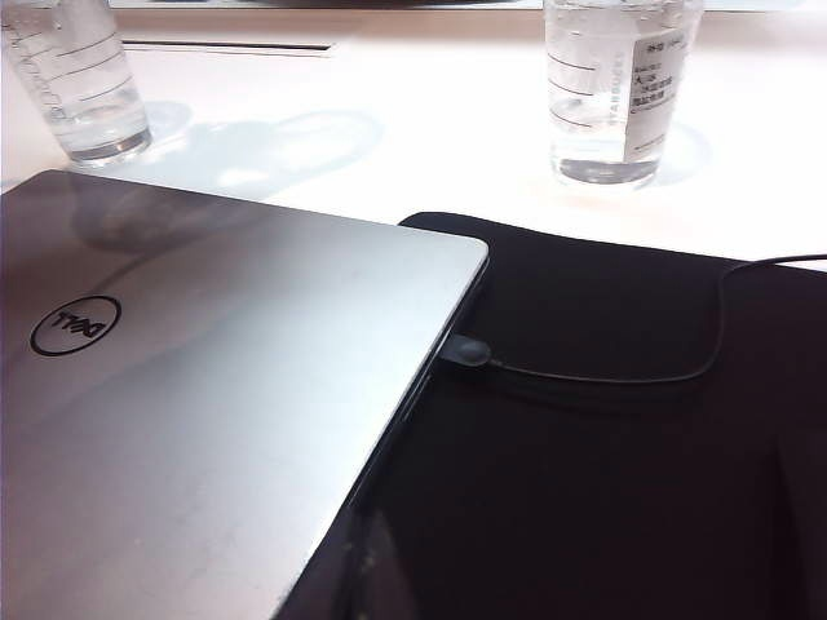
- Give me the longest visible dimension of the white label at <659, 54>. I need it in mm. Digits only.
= 65
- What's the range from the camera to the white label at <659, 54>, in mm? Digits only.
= 293
